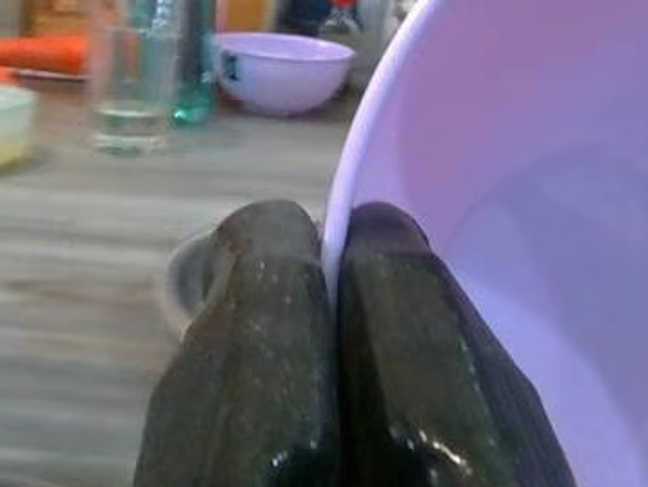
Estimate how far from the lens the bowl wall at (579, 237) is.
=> About 5.3 in
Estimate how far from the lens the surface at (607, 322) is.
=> About 5.4 in
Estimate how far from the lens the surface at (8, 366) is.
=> About 10.7 in
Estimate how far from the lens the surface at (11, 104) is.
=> About 18.0 in
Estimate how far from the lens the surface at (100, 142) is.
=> About 21.0 in
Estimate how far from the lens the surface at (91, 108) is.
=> About 21.0 in
